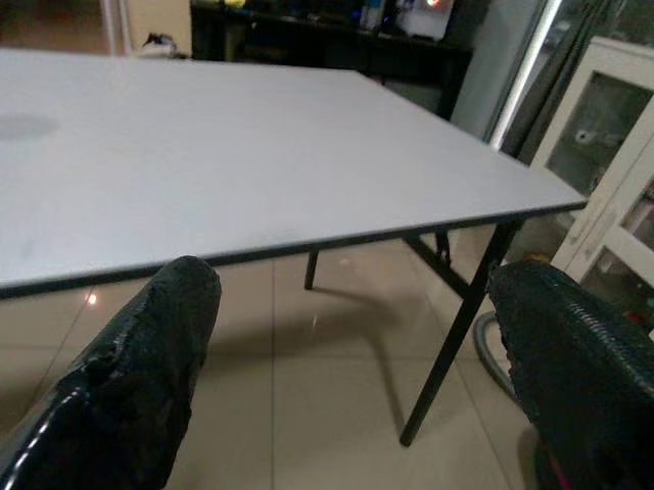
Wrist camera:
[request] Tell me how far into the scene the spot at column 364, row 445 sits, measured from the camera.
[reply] 90.1 cm
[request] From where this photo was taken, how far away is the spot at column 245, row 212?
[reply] 41.0 cm
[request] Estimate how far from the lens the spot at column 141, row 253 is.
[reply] 33.6 cm
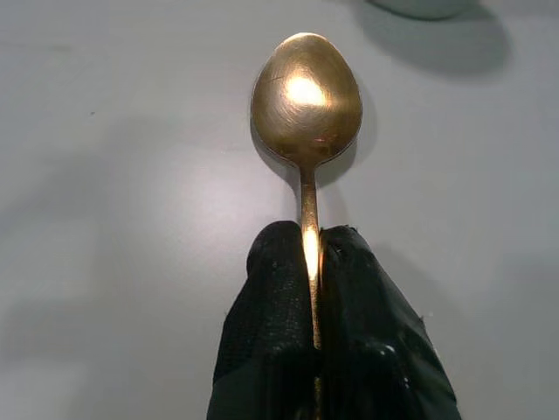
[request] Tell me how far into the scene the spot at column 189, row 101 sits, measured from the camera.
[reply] 13.7 cm
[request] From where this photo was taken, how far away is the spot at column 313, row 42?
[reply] 12.4 cm
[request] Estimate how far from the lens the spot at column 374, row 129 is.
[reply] 14.1 cm
